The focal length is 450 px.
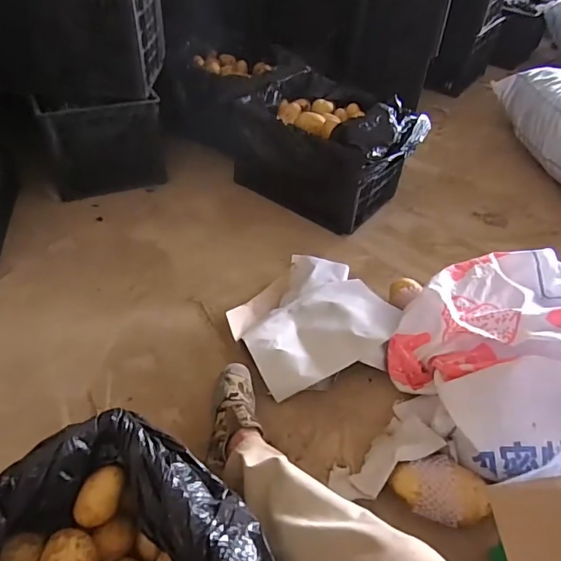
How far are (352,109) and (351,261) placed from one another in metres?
0.555

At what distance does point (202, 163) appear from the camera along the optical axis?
1.638 meters

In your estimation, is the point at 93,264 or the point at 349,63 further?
the point at 349,63

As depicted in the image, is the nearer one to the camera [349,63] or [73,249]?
[73,249]

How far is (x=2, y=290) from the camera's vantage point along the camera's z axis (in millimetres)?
1186

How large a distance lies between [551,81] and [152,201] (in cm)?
170.3

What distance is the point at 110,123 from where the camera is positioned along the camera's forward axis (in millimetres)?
1408

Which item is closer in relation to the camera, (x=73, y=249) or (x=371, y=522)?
(x=371, y=522)

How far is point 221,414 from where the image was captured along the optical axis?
2.897 ft

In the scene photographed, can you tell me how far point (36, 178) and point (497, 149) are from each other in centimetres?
176.6

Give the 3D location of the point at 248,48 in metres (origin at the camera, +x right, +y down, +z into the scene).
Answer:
(-0.136, -1.002, 1.957)

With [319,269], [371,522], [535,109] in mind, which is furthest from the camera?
[535,109]

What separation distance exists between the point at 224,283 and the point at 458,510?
0.761 m

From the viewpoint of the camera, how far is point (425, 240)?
1.449m

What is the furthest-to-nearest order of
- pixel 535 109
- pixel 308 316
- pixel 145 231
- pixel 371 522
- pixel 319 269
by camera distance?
pixel 535 109 → pixel 145 231 → pixel 319 269 → pixel 308 316 → pixel 371 522

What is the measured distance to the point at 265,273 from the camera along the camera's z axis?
4.179 ft

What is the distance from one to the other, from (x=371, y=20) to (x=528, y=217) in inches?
39.33

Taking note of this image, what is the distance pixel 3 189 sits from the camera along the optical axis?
133.2 centimetres

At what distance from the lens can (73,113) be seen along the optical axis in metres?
1.345

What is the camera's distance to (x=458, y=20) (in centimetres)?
226.5

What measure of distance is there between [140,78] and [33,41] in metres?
0.282

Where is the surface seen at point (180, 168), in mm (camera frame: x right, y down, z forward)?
(-361, -404, 1638)

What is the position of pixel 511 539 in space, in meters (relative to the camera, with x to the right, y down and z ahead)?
(0.270, 0.303, 0.531)
